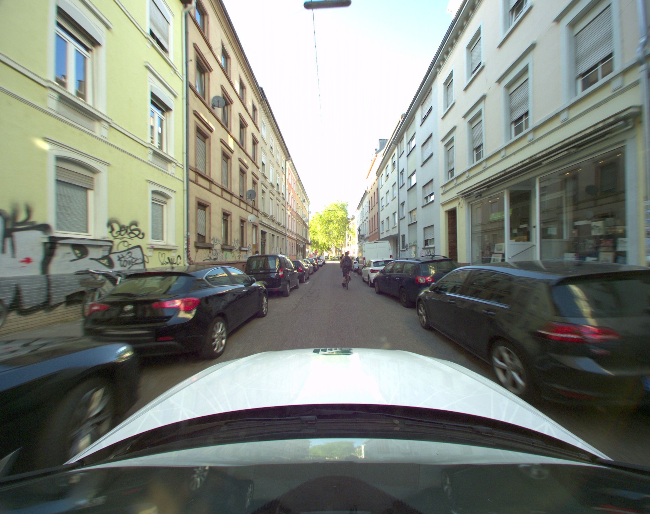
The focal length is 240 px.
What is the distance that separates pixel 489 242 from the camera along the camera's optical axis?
11.2 meters

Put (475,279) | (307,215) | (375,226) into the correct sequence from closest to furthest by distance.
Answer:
1. (475,279)
2. (375,226)
3. (307,215)

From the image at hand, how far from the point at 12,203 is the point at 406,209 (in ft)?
62.9

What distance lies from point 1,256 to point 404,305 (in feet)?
29.5

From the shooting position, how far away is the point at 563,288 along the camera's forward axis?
7.77 ft

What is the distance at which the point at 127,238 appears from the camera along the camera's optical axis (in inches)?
280

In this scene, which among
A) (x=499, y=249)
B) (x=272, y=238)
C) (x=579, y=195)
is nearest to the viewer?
(x=499, y=249)

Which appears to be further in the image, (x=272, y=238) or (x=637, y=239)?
(x=272, y=238)

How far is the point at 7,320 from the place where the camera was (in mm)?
4187

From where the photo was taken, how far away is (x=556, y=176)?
7.05 metres

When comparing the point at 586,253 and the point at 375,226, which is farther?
the point at 375,226

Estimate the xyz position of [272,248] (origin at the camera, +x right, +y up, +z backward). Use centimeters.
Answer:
(-565, 74, -2400)

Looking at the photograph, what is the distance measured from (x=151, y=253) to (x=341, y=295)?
6.70 metres

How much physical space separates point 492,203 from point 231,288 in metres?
11.9

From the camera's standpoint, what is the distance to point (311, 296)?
375 inches

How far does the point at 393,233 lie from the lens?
23.6 metres

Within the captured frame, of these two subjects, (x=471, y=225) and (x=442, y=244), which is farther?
(x=442, y=244)

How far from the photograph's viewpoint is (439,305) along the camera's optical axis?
4338mm

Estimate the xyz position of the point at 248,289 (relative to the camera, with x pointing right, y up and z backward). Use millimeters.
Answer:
(-1787, -731, -5357)

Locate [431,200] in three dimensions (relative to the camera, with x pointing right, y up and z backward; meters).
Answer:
(6.10, 3.25, -14.50)

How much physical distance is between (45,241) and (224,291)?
422 cm

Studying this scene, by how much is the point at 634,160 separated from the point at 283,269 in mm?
9360

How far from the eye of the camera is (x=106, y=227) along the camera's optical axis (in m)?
6.45
